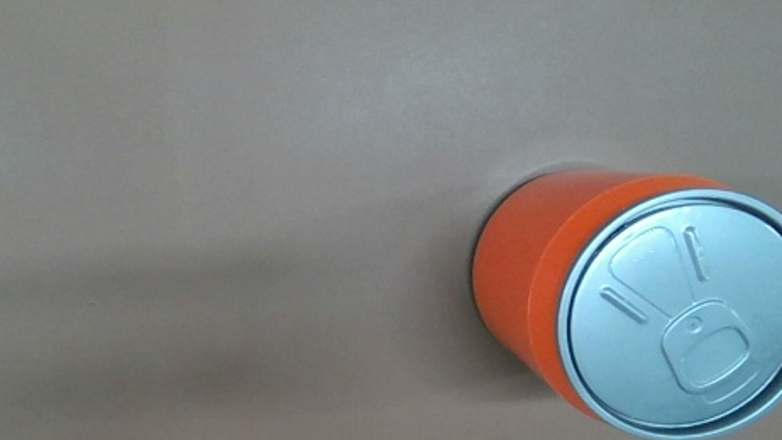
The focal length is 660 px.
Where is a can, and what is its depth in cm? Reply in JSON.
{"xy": [659, 298], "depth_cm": 41.0}
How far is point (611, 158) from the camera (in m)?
0.588
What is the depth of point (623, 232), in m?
0.404
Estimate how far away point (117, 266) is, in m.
0.626
